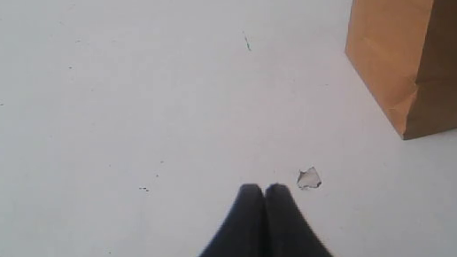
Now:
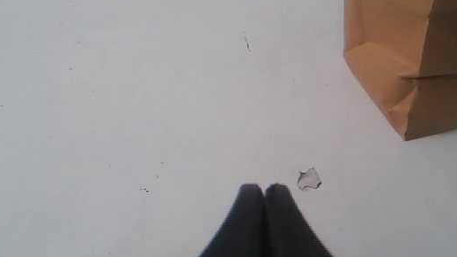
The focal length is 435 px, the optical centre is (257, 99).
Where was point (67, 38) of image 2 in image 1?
[67, 37]
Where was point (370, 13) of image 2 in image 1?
[371, 13]
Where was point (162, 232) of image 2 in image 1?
[162, 232]
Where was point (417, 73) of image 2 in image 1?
[418, 73]
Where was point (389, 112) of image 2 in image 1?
[390, 110]
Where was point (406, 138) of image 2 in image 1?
[404, 137]
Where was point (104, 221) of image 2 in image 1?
[103, 221]
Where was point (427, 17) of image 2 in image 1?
[428, 16]
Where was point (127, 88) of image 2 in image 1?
[127, 87]
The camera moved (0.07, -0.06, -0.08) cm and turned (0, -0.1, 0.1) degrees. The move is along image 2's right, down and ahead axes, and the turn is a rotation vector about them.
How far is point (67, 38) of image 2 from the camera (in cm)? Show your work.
Same point in image 1: (67, 37)
Lens distortion: small
Corrected for the turn = (67, 37) rotated by (0, 0.1, -0.1) degrees = (68, 37)
Disparity in x = 68 − 67 = 1 px, too small to triangulate
Depth ≈ 57.6 cm
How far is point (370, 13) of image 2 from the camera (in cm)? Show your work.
Same point in image 1: (371, 13)
Lens distortion: small
Corrected for the turn = (371, 13) rotated by (0, 0.1, -0.1) degrees = (372, 13)
Disparity in x = 372 − 370 = 2 px, too small to triangulate
Depth ≈ 39.6 cm
